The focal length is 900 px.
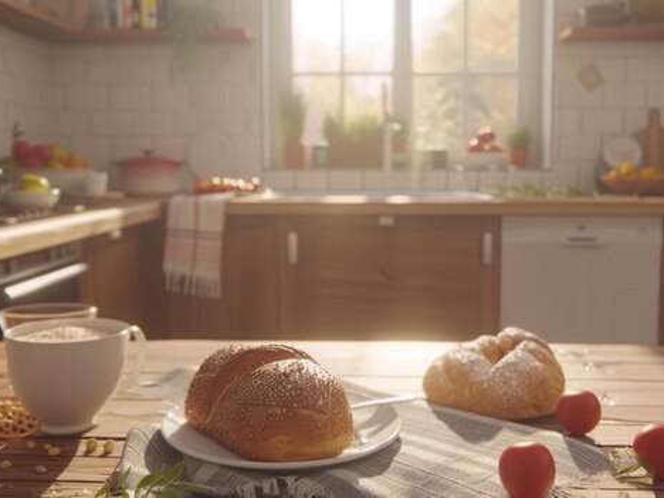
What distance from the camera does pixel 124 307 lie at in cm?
316

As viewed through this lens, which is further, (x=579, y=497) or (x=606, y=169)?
(x=606, y=169)

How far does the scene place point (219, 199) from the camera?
3335mm

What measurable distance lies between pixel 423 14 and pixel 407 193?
2.79 ft

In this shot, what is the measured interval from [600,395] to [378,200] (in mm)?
2251

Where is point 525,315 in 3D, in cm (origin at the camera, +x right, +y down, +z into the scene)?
(72, 25, 332)

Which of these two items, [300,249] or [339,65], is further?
[339,65]

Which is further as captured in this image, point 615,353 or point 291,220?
point 291,220

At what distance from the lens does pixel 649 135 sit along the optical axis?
3.89 m

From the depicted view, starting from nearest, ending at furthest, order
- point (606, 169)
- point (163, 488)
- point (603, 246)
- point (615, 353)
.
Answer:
1. point (163, 488)
2. point (615, 353)
3. point (603, 246)
4. point (606, 169)

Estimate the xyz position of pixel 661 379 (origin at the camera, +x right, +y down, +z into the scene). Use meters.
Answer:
(0.42, 0.17, 1.13)

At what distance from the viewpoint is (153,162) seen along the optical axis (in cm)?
372

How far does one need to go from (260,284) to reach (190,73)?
1.20 meters

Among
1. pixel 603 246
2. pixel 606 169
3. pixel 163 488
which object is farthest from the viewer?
pixel 606 169

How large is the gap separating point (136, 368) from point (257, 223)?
7.89ft

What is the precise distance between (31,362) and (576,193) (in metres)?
2.94

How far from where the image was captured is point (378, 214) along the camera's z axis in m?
3.30

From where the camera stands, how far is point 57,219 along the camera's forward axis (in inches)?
97.3

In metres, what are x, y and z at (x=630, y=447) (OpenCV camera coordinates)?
(0.29, 0.19, 0.86)

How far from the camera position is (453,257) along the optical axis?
3290 mm

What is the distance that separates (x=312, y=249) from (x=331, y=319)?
0.27 meters

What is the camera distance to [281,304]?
3366mm

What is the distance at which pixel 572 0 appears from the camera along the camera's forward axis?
3913 millimetres
